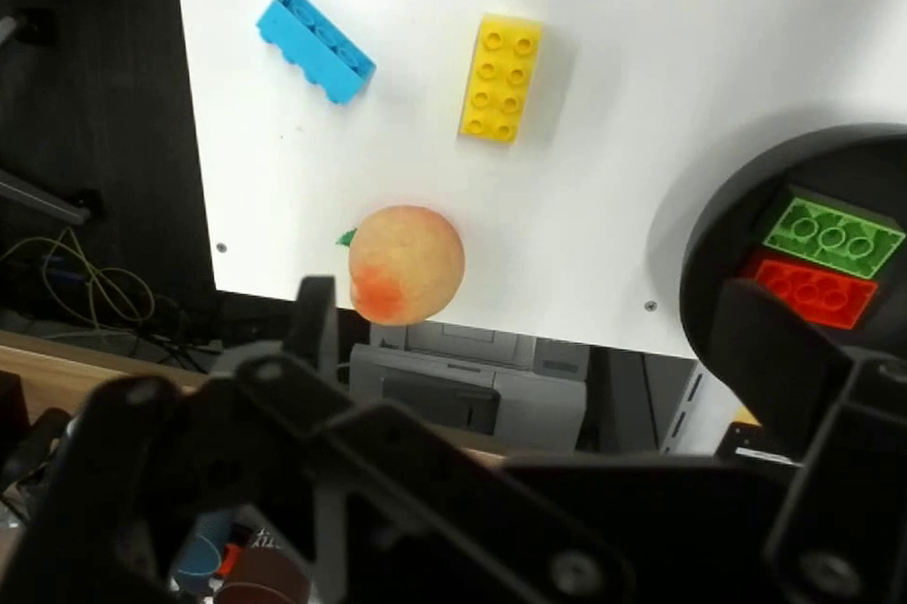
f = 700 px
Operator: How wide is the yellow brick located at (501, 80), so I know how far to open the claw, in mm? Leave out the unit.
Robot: 32
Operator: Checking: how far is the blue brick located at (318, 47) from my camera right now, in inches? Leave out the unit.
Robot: 14.9
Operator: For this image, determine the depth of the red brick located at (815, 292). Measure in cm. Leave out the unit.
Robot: 41.2
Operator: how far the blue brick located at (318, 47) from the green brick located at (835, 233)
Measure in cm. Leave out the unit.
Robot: 30.8
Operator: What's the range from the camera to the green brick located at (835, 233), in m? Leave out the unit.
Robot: 0.395
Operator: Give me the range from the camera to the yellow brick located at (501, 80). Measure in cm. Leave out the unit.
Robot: 38.0
